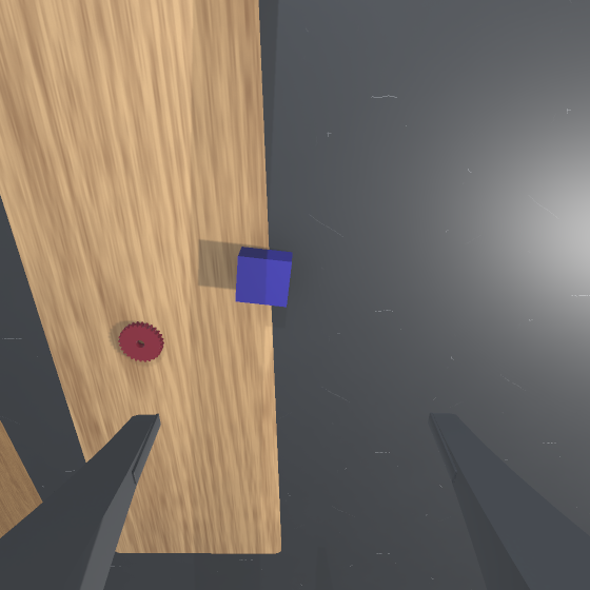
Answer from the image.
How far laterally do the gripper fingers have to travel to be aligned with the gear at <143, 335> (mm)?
left by 145 mm
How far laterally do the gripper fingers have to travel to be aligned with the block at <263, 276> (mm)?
left by 25 mm
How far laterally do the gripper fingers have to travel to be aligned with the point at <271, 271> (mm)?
left by 19 mm
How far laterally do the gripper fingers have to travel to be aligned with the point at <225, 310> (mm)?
left by 65 mm
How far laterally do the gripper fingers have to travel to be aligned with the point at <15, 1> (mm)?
left by 196 mm
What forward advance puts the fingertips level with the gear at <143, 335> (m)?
around 0.237 m
